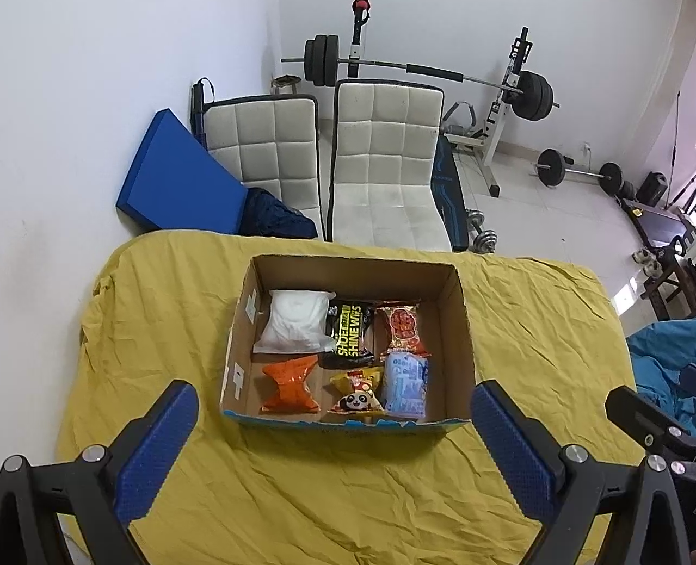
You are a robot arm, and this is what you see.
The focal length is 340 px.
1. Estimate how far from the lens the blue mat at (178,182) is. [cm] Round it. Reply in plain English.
The depth is 75 cm.
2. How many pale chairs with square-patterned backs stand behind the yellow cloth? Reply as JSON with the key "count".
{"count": 2}
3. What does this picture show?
Gripper jaws are in front of an open box of packets on a yellow cloth, with chairs and weightlifting equipment in the background.
